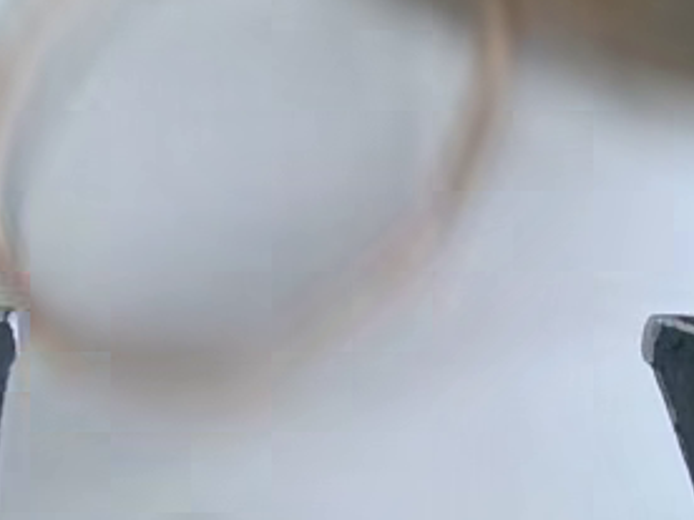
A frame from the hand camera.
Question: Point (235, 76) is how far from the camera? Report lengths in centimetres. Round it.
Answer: 21 cm.

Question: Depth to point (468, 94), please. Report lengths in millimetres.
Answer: 220 mm.

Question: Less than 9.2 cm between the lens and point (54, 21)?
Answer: No.

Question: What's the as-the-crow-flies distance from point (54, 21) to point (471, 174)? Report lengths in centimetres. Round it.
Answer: 9 cm.

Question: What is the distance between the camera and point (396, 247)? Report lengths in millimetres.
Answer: 201 mm.

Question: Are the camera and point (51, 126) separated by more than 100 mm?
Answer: Yes.

